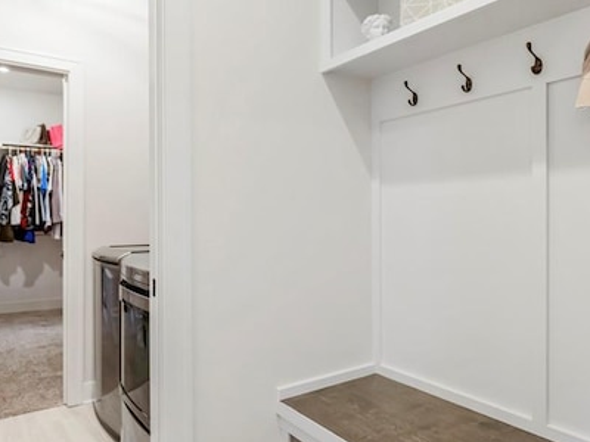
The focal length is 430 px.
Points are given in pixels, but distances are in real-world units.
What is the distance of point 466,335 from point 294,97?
1060mm

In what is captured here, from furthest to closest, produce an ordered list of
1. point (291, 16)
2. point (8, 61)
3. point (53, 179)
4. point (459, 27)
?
point (53, 179), point (8, 61), point (291, 16), point (459, 27)

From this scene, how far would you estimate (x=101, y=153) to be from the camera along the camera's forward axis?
8.70 ft

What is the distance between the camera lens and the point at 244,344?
4.86 ft

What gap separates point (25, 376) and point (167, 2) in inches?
111

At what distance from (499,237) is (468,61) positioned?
62cm

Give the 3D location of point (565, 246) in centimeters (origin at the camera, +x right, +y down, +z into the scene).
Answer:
(79, 8, 135)

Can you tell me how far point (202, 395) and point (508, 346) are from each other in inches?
39.9

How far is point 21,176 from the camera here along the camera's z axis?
4.21 metres

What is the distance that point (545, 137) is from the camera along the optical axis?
1362 mm

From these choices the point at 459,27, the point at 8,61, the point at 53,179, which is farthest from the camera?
the point at 53,179

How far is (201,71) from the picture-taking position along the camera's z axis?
4.54 ft

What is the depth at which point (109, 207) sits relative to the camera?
2.69 meters

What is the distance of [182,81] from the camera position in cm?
133

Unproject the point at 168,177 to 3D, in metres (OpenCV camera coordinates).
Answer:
(-0.40, -0.14, 1.31)

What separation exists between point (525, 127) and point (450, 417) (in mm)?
973

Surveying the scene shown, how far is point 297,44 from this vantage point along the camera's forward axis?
1.62 metres

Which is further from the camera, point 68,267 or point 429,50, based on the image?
point 68,267

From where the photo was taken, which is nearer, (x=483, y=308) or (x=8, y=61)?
(x=483, y=308)

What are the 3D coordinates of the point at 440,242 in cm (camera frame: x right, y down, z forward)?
(54, 8, 166)

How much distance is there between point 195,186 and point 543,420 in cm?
129

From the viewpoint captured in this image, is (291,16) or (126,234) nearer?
(291,16)

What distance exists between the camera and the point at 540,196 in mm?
1378
